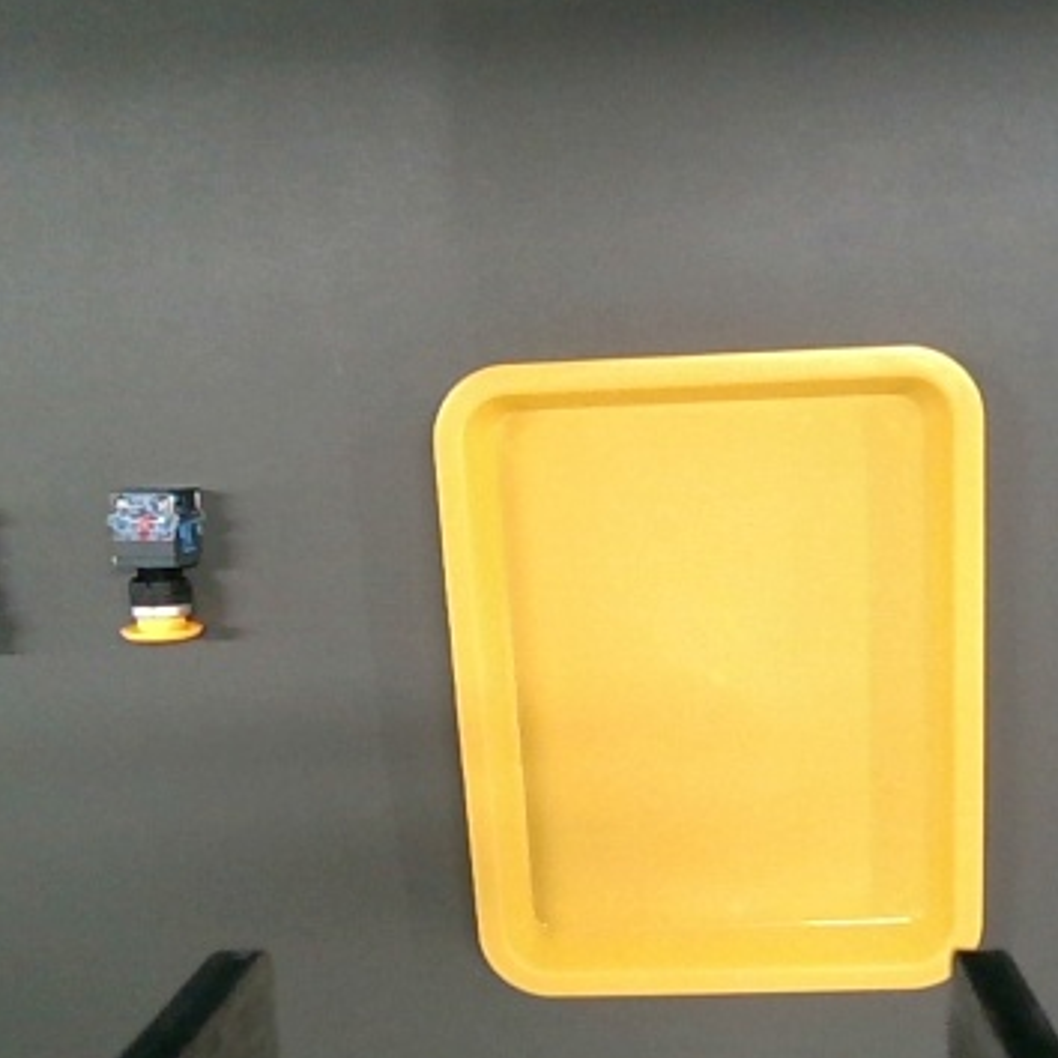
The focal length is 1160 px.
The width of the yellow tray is 264mm.
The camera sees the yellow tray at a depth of 597mm.
